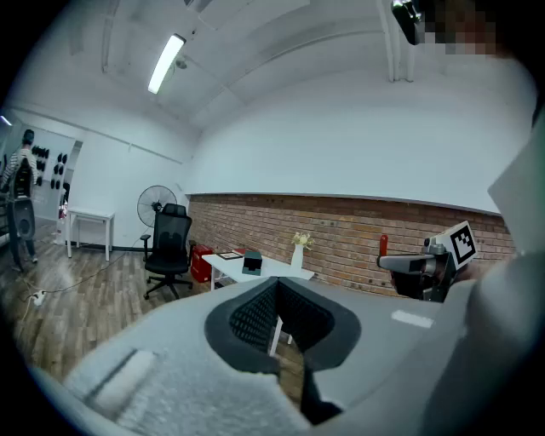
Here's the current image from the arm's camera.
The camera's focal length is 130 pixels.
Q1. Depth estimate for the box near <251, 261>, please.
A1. Around 102.1 centimeters.

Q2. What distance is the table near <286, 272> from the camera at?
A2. The camera is 101.1 centimeters from the table near <286, 272>.

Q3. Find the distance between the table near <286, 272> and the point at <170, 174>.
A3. Best guess: 312.8 centimeters.

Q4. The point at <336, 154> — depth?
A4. Looks like 97.3 centimeters.

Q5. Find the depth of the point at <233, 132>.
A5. It's roughly 190.2 centimeters from the lens.

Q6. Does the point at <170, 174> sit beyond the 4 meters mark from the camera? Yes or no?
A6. no

